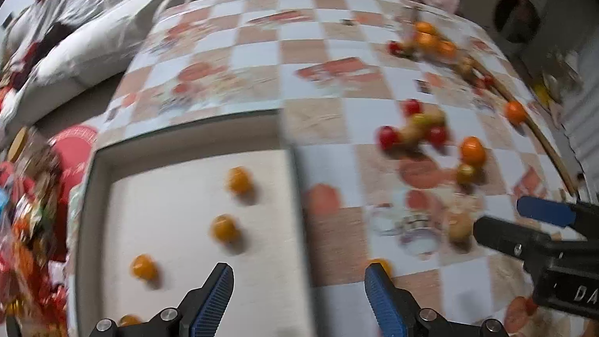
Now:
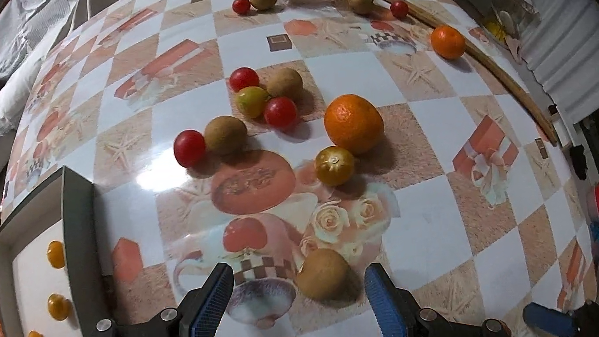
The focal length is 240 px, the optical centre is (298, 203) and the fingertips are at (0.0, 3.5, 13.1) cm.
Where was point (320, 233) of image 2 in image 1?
[454, 209]
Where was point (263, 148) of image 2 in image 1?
[425, 153]
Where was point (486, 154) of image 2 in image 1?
[529, 189]
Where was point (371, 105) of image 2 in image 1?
[481, 145]
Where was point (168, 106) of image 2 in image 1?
[355, 103]
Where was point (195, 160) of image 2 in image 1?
[391, 147]
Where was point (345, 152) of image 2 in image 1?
[472, 167]
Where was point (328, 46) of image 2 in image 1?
[451, 99]
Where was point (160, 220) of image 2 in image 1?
[358, 177]
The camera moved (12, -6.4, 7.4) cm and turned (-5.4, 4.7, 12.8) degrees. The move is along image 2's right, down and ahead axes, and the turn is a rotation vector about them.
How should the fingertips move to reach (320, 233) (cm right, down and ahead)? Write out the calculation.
Match in image 1: (454, 209)
Lens distortion: too large to triangulate
Depth ≈ 13.9 cm
Right of the camera = (x - centre x) · depth / focal length = (320 - 298) · 13.9 / 240 = 1.3 cm
Down from the camera = (y - centre y) · depth / focal length = (233 - 203) · 13.9 / 240 = 1.7 cm
Offset = (right, down, depth) - fingertips = (1.3, 1.7, 13.9) - (0.0, 3.5, 13.1) = (1.3, -1.8, 0.8) cm
Is that point where the fingertips would close? maybe
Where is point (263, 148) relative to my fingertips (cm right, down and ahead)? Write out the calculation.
Match in image 1: (425, 153)
Lens distortion: too large to triangulate
Depth ≈ 15.3 cm
Right of the camera = (x - centre x) · depth / focal length = (263 - 298) · 15.3 / 240 = -2.2 cm
Down from the camera = (y - centre y) · depth / focal length = (148 - 203) · 15.3 / 240 = -3.5 cm
Offset = (right, down, depth) - fingertips = (-2.2, -3.5, 15.3) - (0.0, 3.5, 13.1) = (-2.2, -7.0, 2.2) cm
Is that point where the fingertips would close? no
